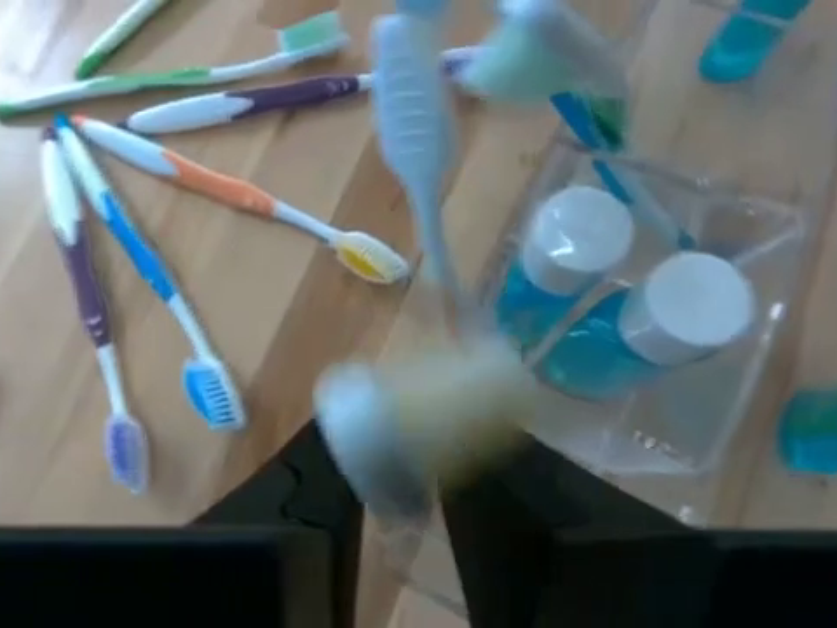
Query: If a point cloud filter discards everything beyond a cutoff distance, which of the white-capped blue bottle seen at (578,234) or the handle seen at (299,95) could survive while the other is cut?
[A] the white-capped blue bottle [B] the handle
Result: A
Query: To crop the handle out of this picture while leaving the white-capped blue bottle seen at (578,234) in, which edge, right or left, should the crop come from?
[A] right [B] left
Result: B
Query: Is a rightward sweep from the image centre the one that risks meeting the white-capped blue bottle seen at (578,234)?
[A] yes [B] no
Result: A
